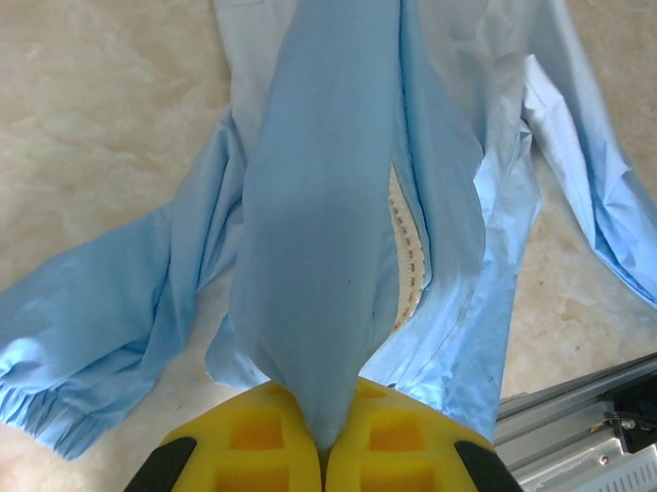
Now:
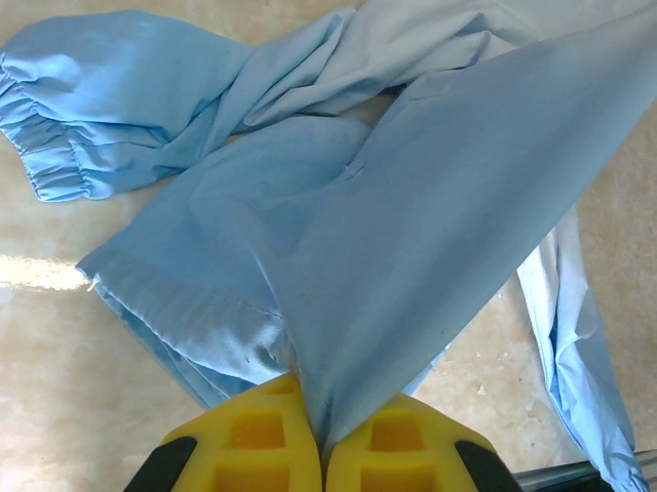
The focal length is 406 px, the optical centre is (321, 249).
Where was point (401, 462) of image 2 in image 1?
on the gripper
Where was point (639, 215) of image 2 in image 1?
[641, 75]
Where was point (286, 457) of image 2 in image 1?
on the gripper
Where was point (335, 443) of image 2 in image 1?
on the gripper
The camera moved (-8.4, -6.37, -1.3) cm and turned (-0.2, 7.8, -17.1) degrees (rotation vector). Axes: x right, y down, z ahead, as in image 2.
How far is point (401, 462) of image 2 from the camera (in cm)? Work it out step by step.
In image 1: it moves with the camera, so can't triangulate
Depth ≈ 6.0 cm
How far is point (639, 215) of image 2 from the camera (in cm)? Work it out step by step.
In image 1: (641, 75)
Lens distortion: small
Corrected for the turn = (641, 75) rotated by (0.2, -7.8, 17.1) degrees = (593, 175)
Shift in x = 593 − 639 = -46 px
Pixels from centre = 593 − 321 = 272 px
Depth = (focal length × move right − pixels from centre × move ahead) / shift = (406 × (-8.4) − 272 × (-1.3)) / (-46) = (-3410.4 − (-353.6)) / (-46) = -3056.8 / (-46) = 66.5 cm
